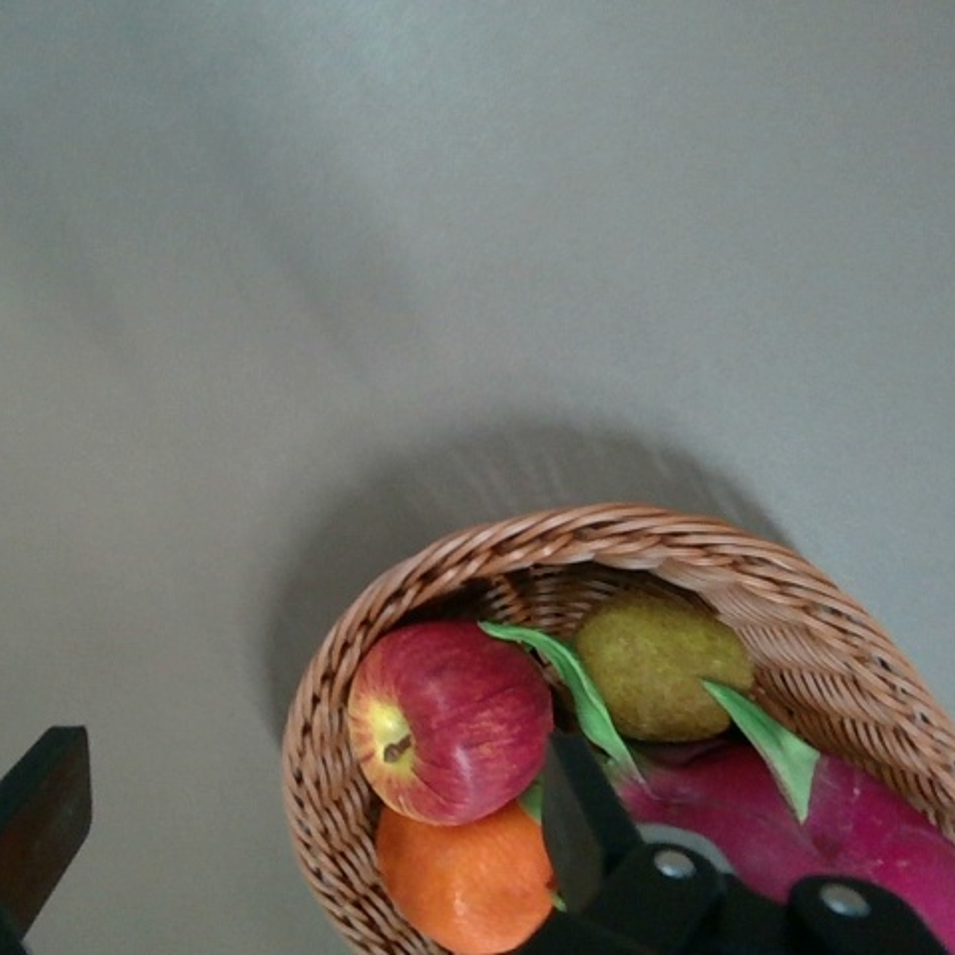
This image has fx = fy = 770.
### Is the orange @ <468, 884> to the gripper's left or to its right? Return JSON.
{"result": "right"}

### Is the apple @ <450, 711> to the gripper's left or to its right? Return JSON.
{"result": "right"}

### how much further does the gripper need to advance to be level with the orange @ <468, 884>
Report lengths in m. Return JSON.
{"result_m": 0.114}

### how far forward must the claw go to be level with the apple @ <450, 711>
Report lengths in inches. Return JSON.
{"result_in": 3.5}

